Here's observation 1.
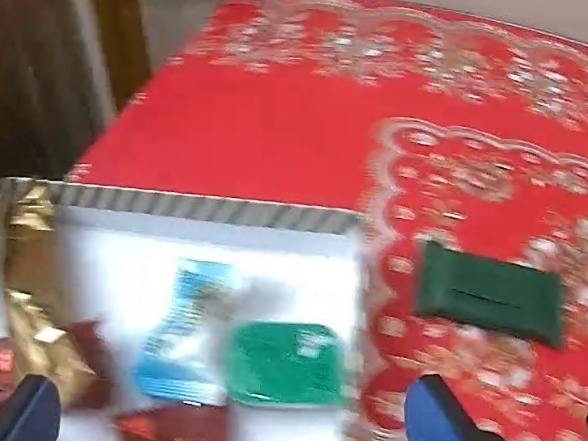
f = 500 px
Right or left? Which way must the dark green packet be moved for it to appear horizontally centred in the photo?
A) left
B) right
A) left
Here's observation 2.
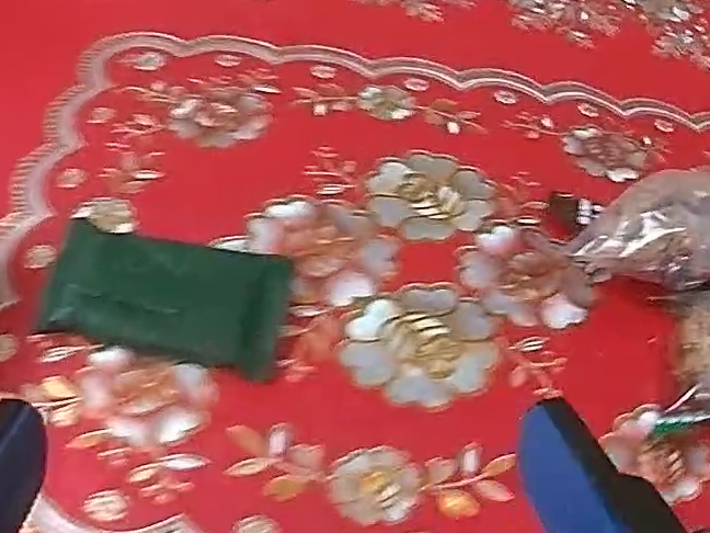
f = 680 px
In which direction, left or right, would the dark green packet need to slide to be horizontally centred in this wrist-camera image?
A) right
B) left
A) right
